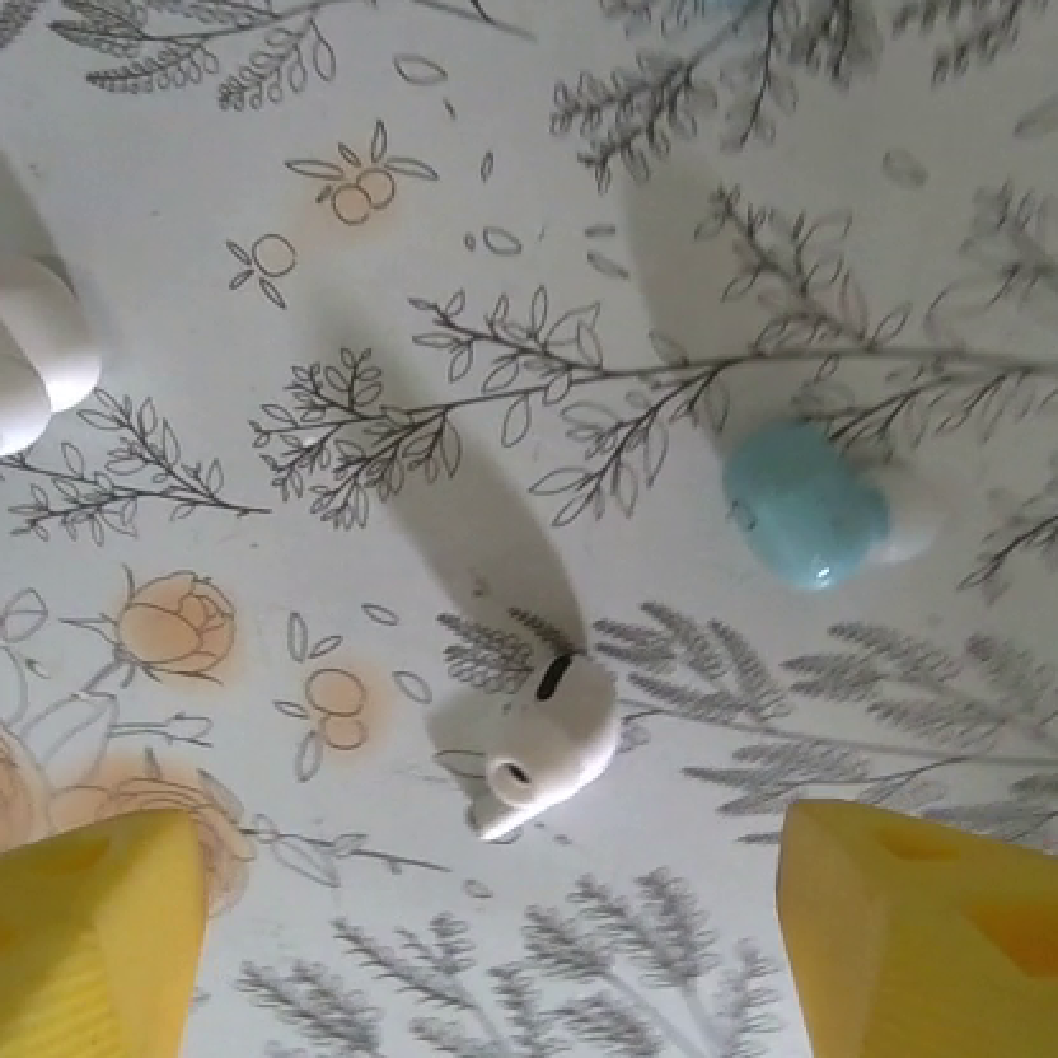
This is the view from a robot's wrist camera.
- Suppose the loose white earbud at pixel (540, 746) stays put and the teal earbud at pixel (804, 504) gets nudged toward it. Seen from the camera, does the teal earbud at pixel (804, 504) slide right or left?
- left
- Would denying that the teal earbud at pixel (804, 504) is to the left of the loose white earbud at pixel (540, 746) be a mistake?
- no
